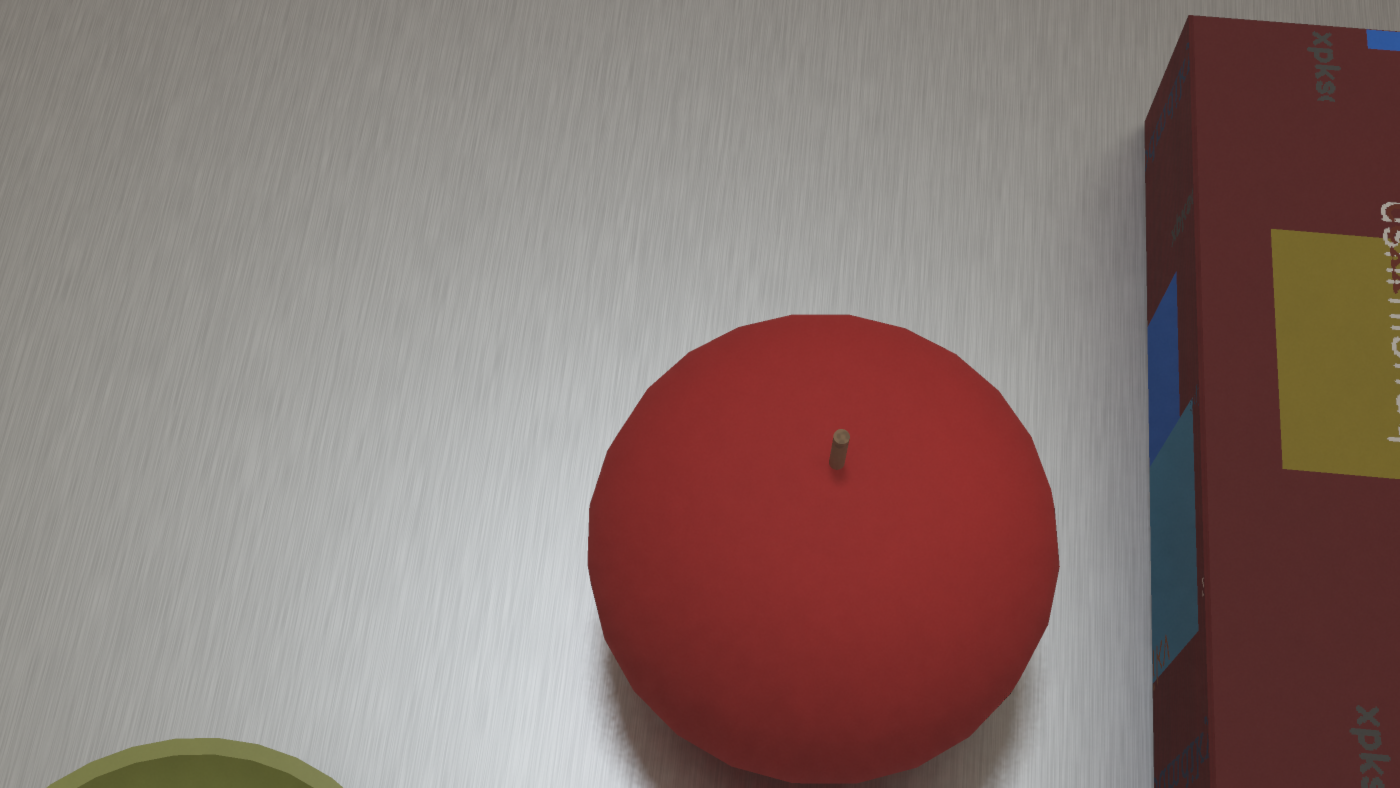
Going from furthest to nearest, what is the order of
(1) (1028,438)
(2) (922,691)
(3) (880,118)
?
(3) (880,118) → (1) (1028,438) → (2) (922,691)

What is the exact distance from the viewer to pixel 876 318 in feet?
1.227

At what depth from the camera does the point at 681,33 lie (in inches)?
15.95

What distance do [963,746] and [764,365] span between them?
0.308ft

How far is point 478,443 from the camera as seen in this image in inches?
14.23

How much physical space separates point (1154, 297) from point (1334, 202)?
0.043m

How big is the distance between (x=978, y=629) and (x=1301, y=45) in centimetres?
15.3

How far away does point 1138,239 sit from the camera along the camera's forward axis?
1.255 ft

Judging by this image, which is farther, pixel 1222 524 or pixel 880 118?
pixel 880 118

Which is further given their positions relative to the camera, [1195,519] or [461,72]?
[461,72]

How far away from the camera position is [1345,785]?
0.292 m

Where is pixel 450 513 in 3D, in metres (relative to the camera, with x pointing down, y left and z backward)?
(0.024, 0.050, -0.355)

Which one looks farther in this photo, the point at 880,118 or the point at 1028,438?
the point at 880,118

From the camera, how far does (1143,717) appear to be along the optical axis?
337mm

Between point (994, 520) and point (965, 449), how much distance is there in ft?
0.040

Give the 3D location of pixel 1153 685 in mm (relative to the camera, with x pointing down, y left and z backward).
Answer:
(56, -87, -339)

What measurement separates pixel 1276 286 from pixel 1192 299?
0.016 meters

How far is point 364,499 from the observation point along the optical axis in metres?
0.356

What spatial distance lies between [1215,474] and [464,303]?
15.9 cm

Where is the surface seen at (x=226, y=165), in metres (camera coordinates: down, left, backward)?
(-0.051, 0.105, -0.390)

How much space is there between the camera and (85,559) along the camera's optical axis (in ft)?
1.150

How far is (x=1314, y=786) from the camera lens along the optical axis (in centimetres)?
29.1

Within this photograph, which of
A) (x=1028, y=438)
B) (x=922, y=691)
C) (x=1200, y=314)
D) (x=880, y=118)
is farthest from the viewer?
(x=880, y=118)
